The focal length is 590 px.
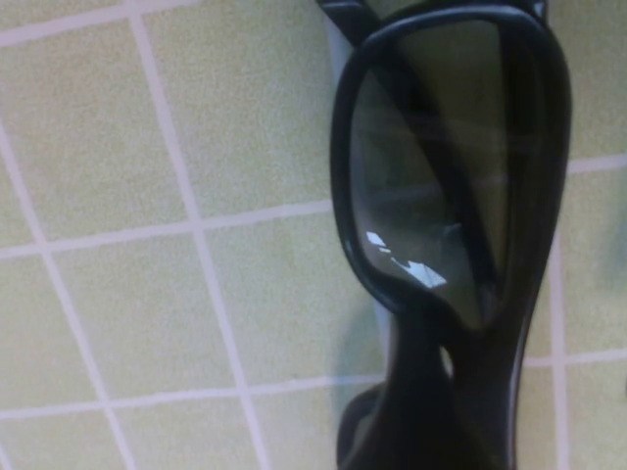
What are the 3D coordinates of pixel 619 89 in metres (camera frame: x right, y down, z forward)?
(0.064, -0.033, 0.125)

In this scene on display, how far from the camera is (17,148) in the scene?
14.4 cm

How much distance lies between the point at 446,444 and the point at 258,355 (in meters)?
0.10

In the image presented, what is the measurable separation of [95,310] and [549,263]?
0.380 feet

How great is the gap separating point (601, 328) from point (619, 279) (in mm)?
13

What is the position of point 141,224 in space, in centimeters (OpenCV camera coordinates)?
(-4.2, -0.6, 14.8)

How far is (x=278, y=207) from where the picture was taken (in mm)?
143

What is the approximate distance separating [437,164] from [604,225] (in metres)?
0.04

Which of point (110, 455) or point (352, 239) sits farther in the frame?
point (110, 455)

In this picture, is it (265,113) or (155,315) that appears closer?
(265,113)

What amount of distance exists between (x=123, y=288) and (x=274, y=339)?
42mm

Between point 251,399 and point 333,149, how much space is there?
0.245 feet

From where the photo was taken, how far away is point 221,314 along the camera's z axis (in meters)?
0.16

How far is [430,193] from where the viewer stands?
0.14 metres

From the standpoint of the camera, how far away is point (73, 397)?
172 millimetres

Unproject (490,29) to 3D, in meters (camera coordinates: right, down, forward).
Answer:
(0.036, -0.044, 0.122)

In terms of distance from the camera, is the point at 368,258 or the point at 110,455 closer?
the point at 368,258

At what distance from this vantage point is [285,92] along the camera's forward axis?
13.2 cm

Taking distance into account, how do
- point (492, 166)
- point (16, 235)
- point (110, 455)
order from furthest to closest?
1. point (110, 455)
2. point (16, 235)
3. point (492, 166)

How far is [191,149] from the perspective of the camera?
139 mm

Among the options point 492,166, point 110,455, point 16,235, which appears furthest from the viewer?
point 110,455

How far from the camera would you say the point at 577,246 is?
0.454 ft

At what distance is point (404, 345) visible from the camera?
9.4 centimetres
